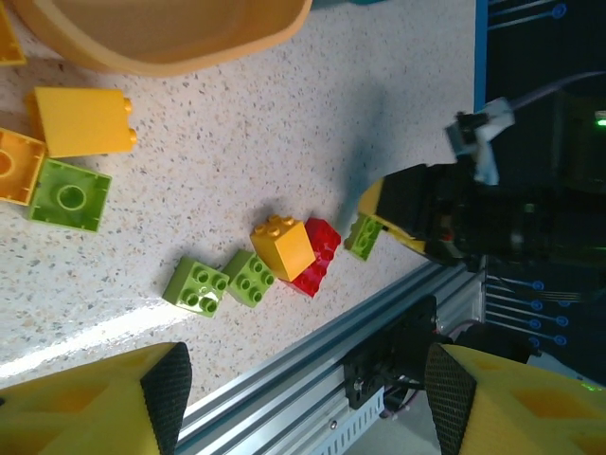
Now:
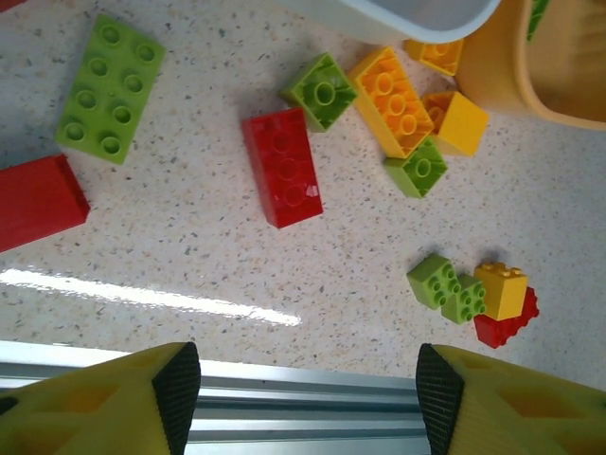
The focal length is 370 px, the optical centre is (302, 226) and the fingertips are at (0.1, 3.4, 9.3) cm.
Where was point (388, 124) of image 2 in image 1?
out of view
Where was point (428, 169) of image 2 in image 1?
[82, 195]
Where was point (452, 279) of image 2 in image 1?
[211, 277]
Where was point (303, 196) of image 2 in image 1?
out of view
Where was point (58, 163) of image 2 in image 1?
out of view
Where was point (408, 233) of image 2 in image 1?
[132, 259]
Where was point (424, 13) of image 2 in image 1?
out of view
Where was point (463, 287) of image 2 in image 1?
[234, 273]
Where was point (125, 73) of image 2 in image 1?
out of view
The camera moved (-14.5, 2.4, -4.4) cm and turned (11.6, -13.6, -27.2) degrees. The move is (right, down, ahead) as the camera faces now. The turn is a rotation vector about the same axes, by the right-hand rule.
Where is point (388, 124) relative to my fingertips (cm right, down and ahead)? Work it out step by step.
Same point in image 1: out of view, so can't triangulate
Estimated depth ≈ 24.4 cm
Right of the camera = (x - centre x) · depth / focal length = (388 - 302) · 24.4 / 370 = 5.7 cm
Down from the camera = (y - centre y) · depth / focal length = (124 - 226) · 24.4 / 370 = -6.7 cm
From the fingertips = (right, down, depth) - fingertips = (5.7, -6.7, 24.4) - (0.1, 3.4, 9.3) = (5.6, -10.1, 15.1) cm
Between the fingers? no
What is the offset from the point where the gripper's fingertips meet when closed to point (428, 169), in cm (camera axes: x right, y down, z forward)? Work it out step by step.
Same point in image 1: (82, 195)
Lens distortion: small
Without the rotation = (82, 195) rotated by (-11.6, 13.6, 27.2) degrees = (205, 200)
Disparity in x = 205 - 428 = -223 px
Pixels from centre = 205 - 302 = -97 px
Depth = (focal length · move right - pixels from centre · move ahead) / disparity = (370 · (-14.5) - (-97) · (-4.4)) / (-223) = (-5365 - 426.8) / (-223) = -5791.8 / (-223) = 26.0 cm
Right of the camera = (x - centre x) · depth / focal length = (428 - 302) · 26.0 / 370 = 8.9 cm
Down from the camera = (y - centre y) · depth / focal length = (169 - 226) · 26.0 / 370 = -4.0 cm
From the fingertips = (right, down, depth) - fingertips = (8.9, -4.0, 26.0) - (0.1, 3.4, 9.3) = (8.8, -7.4, 16.7) cm
Between the fingers? no
